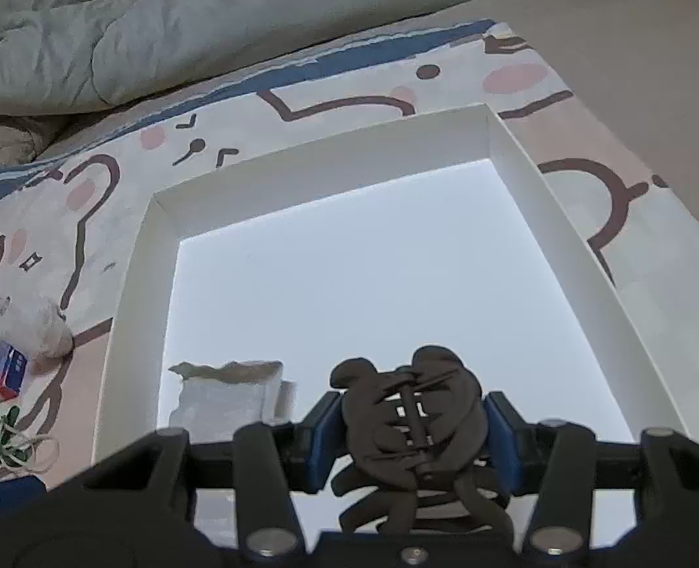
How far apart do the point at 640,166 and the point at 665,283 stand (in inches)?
3.89

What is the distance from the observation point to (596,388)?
0.231 m

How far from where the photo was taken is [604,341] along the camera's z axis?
0.228 m

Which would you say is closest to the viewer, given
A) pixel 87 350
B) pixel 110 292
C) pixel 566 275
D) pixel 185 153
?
pixel 566 275

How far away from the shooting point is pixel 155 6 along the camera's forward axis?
0.617m

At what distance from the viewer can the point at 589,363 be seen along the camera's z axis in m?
0.241

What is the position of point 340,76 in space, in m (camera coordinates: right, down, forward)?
(-0.015, -0.223, 0.494)

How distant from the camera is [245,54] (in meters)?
0.621

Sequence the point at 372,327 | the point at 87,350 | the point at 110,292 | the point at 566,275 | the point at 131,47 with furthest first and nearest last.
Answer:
the point at 131,47 → the point at 110,292 → the point at 87,350 → the point at 372,327 → the point at 566,275

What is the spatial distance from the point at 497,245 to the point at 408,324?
0.271ft

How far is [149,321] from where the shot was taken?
12.52 inches

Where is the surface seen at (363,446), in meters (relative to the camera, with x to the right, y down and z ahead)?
(0.003, 0.042, 0.123)

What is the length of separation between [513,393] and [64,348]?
13.08 inches

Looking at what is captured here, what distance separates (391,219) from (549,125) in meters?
0.152

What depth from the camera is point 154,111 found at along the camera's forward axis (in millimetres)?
615

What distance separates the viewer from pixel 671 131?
0.354 metres

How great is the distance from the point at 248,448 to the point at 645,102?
47.4 centimetres

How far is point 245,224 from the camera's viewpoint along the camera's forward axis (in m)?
0.385

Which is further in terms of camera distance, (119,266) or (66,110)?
(66,110)

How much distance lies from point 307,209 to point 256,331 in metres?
0.112

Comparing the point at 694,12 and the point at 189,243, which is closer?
the point at 189,243

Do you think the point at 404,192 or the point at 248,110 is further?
the point at 248,110

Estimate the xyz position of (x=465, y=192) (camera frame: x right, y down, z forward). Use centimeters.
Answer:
(8.5, -6.8, 34.9)
